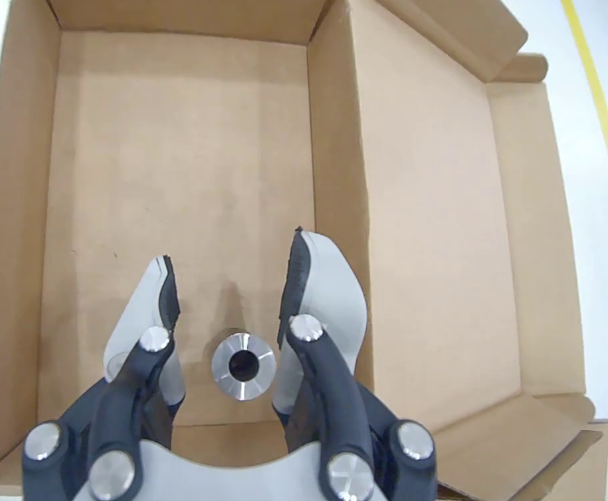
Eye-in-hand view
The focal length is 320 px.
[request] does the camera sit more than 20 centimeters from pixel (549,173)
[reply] yes
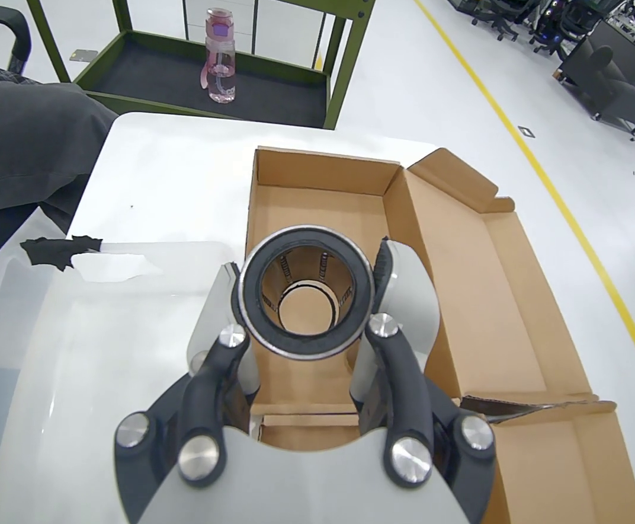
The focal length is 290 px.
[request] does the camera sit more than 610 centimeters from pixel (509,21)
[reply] no
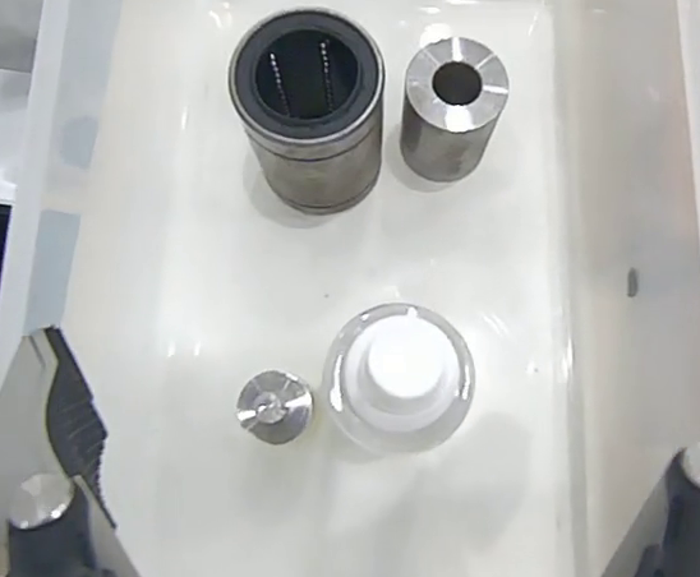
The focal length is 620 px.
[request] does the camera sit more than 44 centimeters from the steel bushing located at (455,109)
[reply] no
